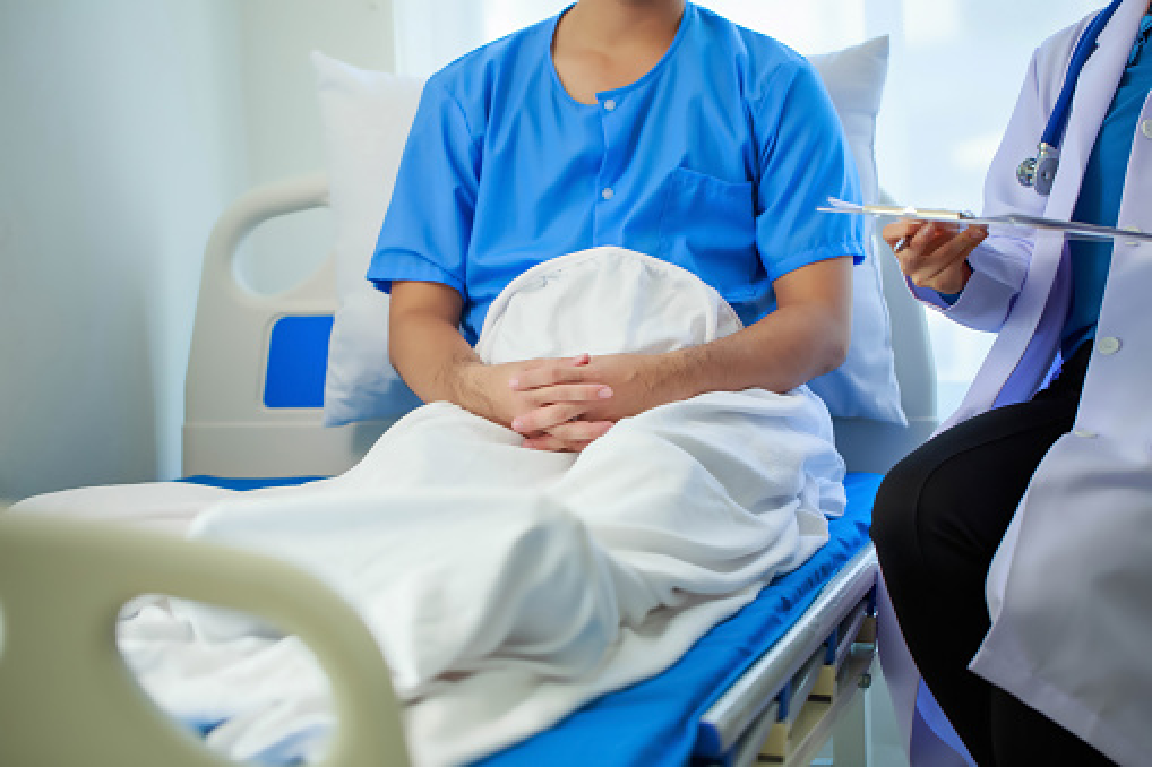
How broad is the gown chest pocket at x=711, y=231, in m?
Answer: Roughly 0.11 metres.
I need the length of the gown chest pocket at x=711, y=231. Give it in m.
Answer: Roughly 0.15 metres.
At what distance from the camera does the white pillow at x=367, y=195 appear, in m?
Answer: Roughly 2.05 metres.
